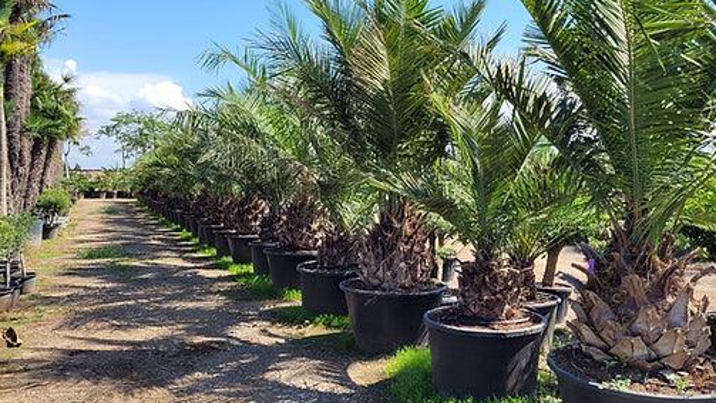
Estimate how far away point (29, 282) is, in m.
9.11
